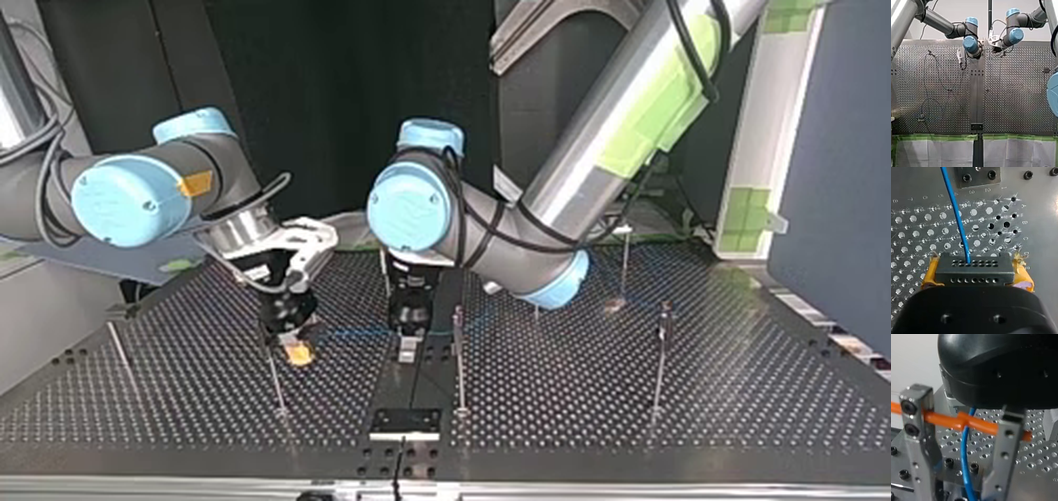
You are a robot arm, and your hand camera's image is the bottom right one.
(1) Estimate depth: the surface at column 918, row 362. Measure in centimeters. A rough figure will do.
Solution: 149
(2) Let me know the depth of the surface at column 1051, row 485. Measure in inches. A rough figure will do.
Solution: 9
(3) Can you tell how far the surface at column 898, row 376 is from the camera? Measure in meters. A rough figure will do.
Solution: 1.60
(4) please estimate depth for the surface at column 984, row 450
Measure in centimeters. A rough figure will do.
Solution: 28
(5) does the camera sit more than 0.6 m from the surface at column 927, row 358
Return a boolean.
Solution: True
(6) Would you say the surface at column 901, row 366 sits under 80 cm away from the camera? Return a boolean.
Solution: False
